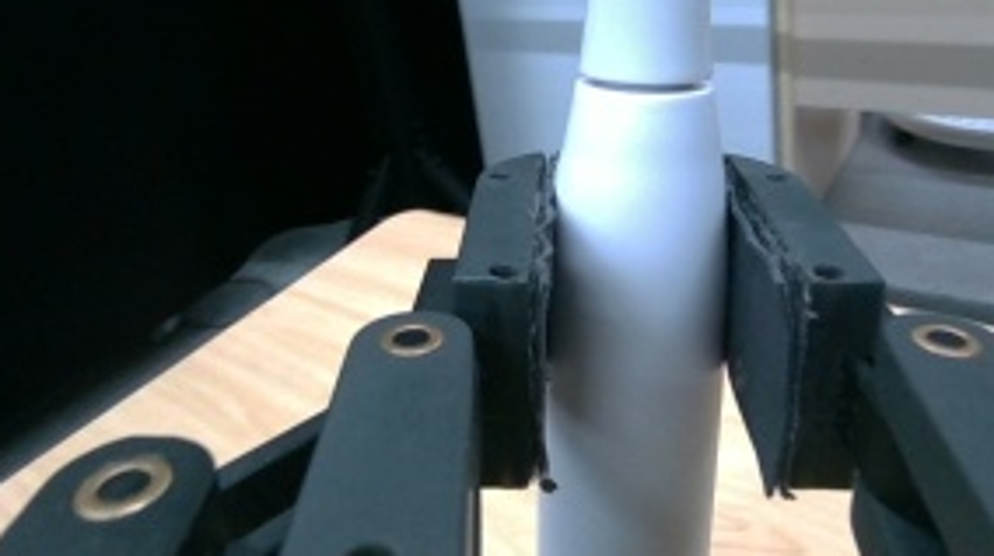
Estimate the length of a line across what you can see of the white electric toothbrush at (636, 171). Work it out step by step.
Physical size ≈ 2.0 cm
Edges: (558, 168), (723, 175)
Size in pixels = sqrt((723 - 558)^2 + (175 - 168)^2) = 165 px
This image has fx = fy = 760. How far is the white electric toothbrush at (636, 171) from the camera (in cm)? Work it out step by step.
Depth = focal length * physical size / size in pixels = 760 * 2.0 / 165 = 9.2 cm
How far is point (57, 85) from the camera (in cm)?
117.4
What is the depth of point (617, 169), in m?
0.091
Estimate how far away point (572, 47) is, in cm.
153.9
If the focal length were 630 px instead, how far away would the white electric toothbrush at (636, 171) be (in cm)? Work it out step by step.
Depth = focal length * physical size / size in pixels = 630 * 2.0 / 165 = 7.6 cm
